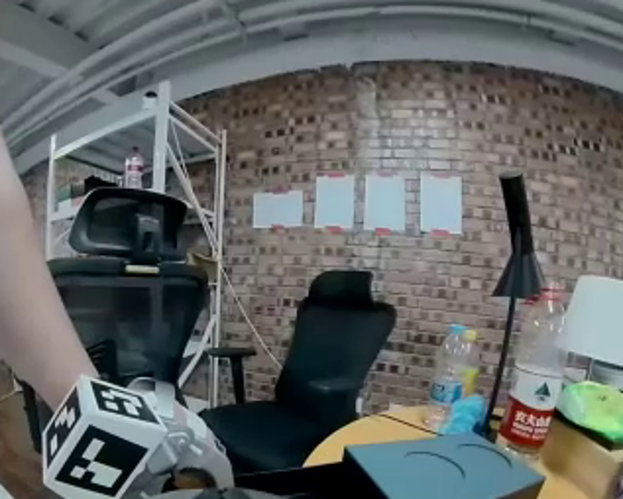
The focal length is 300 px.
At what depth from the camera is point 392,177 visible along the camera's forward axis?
160.8cm

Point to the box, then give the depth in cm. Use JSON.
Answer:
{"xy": [443, 480], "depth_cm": 27.9}

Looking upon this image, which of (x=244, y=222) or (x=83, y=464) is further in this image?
(x=244, y=222)

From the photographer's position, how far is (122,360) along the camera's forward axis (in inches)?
26.60

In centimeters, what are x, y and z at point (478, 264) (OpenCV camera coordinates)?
(81.3, 3.5, 147.3)

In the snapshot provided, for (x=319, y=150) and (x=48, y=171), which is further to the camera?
(x=48, y=171)

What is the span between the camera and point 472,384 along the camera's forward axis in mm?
612

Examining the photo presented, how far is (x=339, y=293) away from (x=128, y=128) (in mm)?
1272

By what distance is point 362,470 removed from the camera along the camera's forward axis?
0.289 metres

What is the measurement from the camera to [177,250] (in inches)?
31.52

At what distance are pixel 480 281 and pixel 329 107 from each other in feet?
3.871

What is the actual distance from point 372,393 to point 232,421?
0.817 meters

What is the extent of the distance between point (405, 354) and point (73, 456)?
156.6cm

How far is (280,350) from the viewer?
1.627 m

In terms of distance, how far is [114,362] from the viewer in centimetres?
65.5

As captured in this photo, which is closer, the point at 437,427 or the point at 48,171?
the point at 437,427

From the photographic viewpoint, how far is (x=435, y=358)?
4.781 feet

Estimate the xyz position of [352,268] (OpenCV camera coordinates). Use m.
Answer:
(0.213, 0.093, 1.602)
